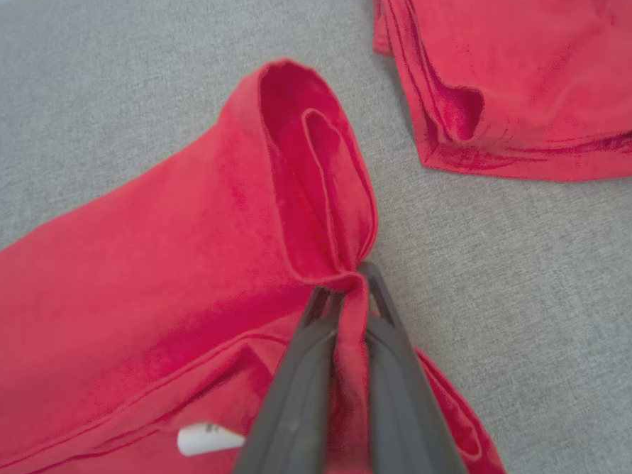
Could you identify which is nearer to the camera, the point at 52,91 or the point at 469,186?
the point at 469,186

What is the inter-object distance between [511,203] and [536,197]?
0.040 ft

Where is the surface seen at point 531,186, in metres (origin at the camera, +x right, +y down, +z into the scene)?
(0.097, -0.023, 0.148)

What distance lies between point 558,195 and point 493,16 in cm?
8.0

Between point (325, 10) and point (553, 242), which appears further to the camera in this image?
point (325, 10)

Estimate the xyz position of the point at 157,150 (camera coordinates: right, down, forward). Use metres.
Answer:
(-0.077, -0.041, 0.183)

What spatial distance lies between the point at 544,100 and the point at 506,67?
0.067ft

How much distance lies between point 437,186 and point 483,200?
0.021m

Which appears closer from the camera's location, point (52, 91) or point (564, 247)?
point (564, 247)

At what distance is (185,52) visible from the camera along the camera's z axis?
0.207 metres

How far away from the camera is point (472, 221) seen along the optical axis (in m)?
0.147

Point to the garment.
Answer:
[119, 266]

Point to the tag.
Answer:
(209,438)

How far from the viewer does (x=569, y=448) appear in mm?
115

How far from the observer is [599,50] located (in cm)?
14.6

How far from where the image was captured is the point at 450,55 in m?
0.135

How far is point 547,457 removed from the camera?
116mm

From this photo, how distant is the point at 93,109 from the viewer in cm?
20.1

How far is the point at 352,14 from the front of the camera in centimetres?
20.0
